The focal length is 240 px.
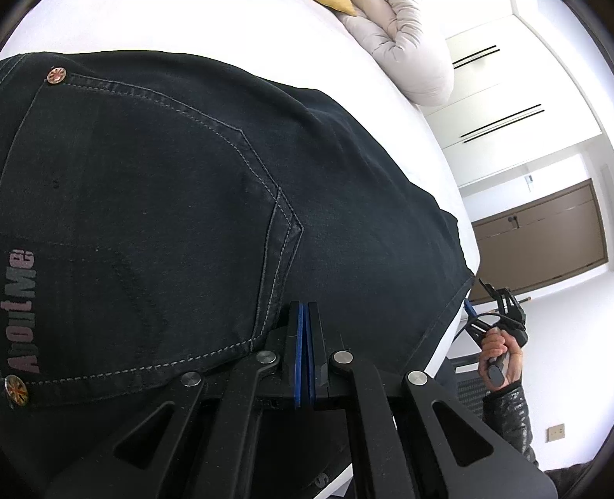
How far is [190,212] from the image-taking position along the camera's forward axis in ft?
0.374

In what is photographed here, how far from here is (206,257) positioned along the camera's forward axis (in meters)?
0.117

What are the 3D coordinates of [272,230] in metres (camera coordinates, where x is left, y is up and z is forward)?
(0.022, 0.012, 0.152)

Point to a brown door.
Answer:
[542,231]

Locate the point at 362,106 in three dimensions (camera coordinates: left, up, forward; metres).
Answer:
(-0.103, 0.262, 0.372)

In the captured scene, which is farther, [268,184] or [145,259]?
[268,184]

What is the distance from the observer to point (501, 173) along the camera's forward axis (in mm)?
2230

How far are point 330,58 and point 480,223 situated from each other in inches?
132.76

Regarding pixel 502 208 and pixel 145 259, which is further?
pixel 502 208

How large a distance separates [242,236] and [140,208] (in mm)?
61

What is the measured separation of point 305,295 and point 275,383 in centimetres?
8.3

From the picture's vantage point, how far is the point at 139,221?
93 millimetres

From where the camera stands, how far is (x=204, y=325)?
106 millimetres

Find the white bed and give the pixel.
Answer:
[172,33]

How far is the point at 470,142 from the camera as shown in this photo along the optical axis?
230.3cm

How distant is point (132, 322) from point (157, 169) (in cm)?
7.7

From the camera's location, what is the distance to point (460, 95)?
2057 millimetres

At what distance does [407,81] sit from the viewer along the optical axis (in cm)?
87.5

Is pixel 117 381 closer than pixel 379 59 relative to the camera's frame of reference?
Yes
